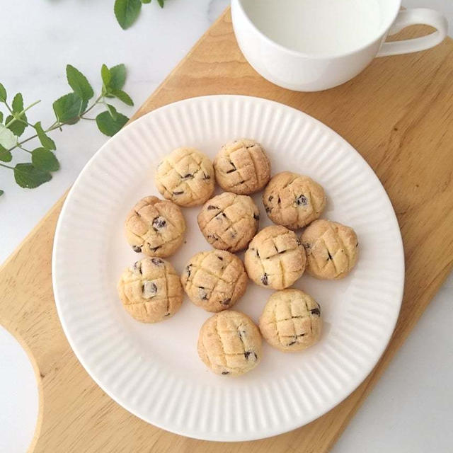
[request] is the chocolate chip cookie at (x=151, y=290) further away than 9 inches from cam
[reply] Yes.
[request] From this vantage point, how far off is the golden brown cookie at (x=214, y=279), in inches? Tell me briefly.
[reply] Measured from the camera, the golden brown cookie at (x=214, y=279) is 20 inches away.
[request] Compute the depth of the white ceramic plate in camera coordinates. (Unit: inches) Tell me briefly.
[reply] In camera coordinates, the white ceramic plate has a depth of 21 inches.
